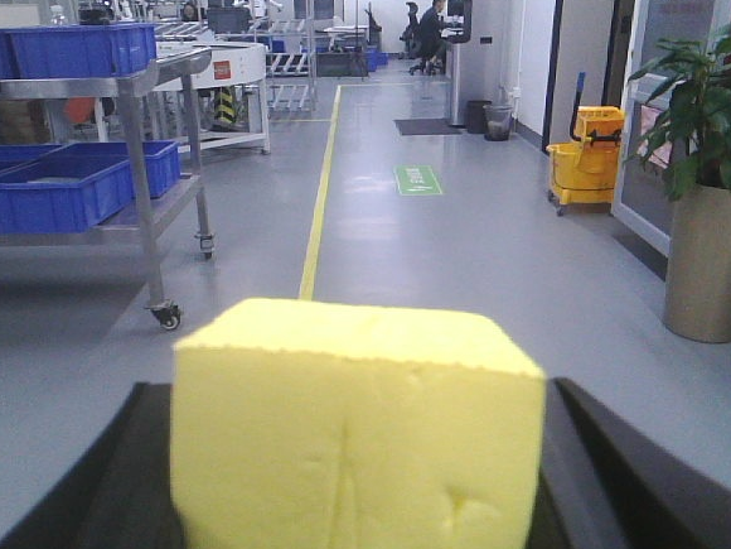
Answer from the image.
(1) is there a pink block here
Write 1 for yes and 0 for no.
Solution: 0
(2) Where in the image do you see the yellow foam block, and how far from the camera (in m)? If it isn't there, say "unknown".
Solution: (x=359, y=444), 0.09 metres
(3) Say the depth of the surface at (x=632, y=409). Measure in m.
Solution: Maybe 1.76 metres.
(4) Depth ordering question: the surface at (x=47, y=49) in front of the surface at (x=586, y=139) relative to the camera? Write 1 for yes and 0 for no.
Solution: 1
